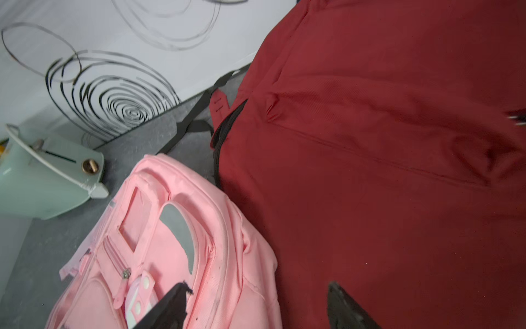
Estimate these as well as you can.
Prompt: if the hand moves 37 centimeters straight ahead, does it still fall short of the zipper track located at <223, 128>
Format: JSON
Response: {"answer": false}

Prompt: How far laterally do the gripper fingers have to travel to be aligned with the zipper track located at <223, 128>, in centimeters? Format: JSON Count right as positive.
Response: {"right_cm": -6.3}

